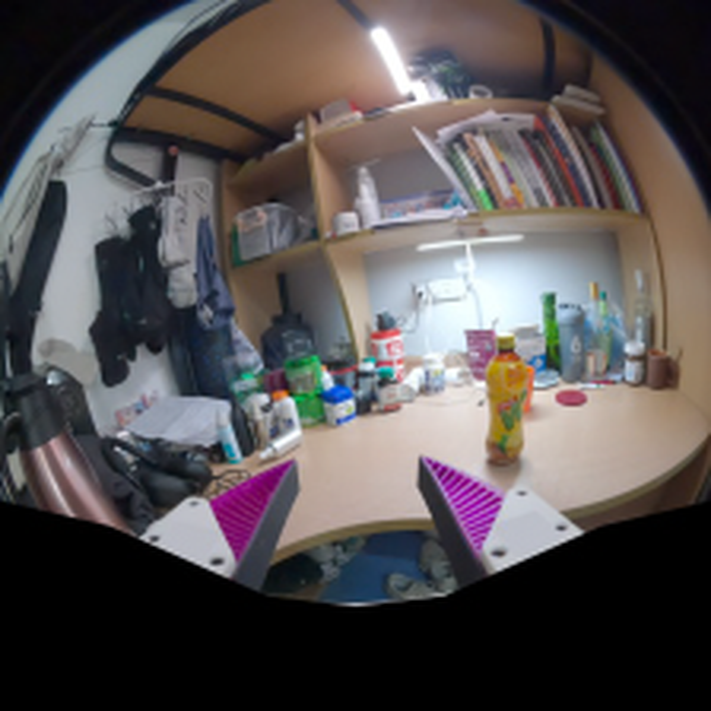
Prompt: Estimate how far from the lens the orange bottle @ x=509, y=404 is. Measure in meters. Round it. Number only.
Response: 0.37

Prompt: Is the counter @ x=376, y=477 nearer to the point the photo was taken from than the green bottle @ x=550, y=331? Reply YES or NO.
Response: YES

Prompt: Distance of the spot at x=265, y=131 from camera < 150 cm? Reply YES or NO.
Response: YES

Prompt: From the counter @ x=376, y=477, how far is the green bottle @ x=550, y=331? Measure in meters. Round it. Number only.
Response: 0.67

